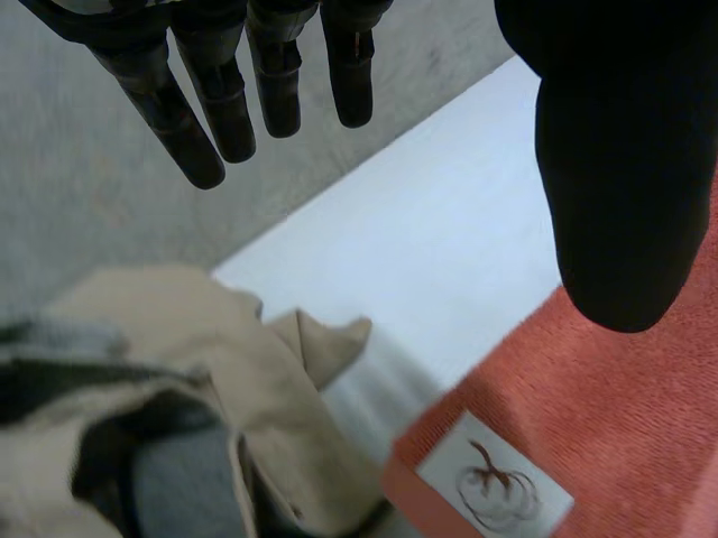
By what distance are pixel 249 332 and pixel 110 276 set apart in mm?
120

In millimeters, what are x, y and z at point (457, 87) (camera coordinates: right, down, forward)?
(160, -306, 725)

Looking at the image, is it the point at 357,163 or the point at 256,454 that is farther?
the point at 357,163

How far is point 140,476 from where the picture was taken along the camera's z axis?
6.60 inches

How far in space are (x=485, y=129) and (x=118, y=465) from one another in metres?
0.539

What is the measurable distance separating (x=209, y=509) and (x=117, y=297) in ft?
0.667

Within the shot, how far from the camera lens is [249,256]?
2.060ft

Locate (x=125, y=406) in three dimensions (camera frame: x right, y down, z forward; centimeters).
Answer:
(-8.9, 5.1, 16.6)

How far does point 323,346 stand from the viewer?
33.4 centimetres

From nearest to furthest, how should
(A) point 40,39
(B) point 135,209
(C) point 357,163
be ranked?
(A) point 40,39, (B) point 135,209, (C) point 357,163

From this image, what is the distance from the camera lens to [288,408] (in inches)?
10.81

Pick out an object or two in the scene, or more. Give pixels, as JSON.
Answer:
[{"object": "label", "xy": [495, 489]}, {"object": "beige cloth", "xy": [168, 380]}]

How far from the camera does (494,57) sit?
0.736 metres

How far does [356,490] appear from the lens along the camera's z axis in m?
0.240

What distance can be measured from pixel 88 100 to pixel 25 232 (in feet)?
0.595

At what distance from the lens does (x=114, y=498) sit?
16.6cm

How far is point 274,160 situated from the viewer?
2.098 feet

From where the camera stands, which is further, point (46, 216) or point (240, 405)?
point (46, 216)
